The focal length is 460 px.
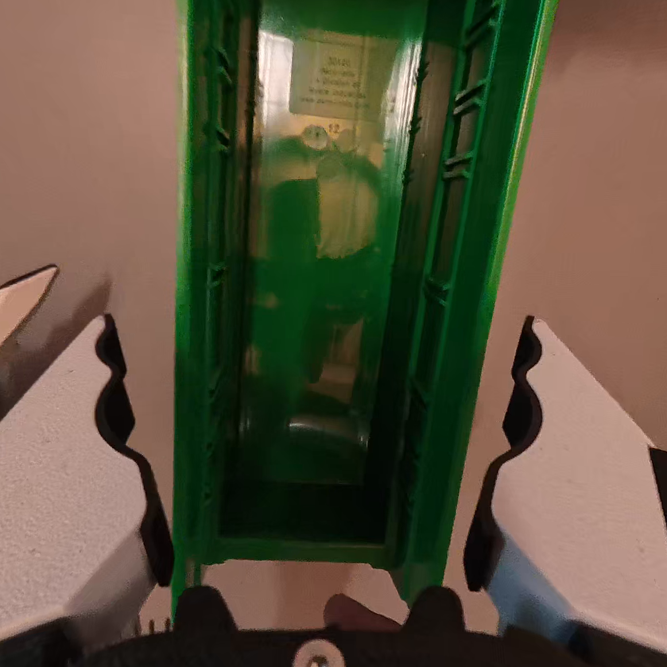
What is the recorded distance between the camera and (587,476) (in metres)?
0.078

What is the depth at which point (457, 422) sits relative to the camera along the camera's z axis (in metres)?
0.160

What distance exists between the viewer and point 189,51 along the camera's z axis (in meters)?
0.125

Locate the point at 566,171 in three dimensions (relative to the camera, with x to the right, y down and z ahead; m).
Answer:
(0.145, -0.101, 0.297)

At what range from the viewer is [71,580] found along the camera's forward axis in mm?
59

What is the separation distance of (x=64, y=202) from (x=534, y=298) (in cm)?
30.6

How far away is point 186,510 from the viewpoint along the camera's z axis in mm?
169

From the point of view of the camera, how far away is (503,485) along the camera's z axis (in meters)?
0.075

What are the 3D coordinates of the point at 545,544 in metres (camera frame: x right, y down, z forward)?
(0.030, 0.030, 0.067)

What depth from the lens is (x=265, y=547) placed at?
8.52 inches

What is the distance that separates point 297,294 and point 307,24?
117 millimetres

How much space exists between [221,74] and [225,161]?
2.8 cm

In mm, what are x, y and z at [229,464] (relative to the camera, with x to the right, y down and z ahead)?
(-52, 65, 225)

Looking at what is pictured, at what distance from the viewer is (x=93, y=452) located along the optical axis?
0.258ft

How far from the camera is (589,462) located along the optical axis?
0.080 meters
